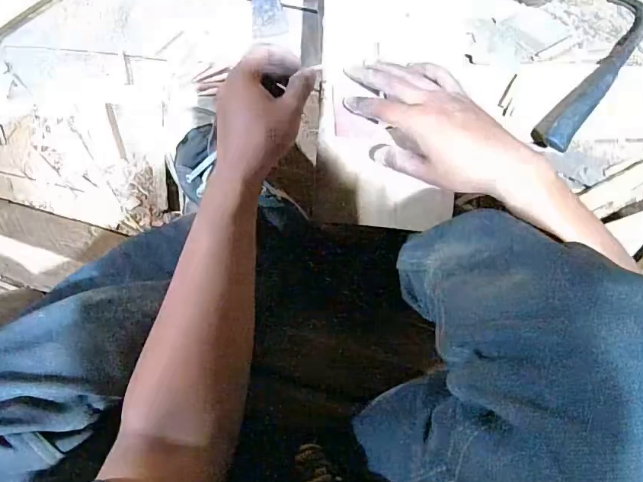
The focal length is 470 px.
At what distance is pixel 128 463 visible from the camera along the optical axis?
26.1 cm

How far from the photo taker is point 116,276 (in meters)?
0.402

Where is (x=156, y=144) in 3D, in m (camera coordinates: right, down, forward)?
(-0.227, -0.140, 0.618)

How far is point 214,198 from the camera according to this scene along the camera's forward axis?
13.98 inches

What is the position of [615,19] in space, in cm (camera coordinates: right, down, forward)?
(46.0, -35.4, 55.7)

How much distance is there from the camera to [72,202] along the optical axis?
24.89 inches

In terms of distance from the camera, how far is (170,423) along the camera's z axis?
294 millimetres

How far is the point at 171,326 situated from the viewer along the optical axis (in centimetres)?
32.6

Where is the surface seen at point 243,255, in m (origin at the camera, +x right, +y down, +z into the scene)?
(-0.060, 0.011, 0.355)

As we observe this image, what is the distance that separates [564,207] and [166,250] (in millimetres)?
346

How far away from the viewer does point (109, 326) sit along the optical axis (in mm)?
341

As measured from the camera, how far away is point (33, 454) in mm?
246

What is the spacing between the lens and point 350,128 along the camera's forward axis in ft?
1.458
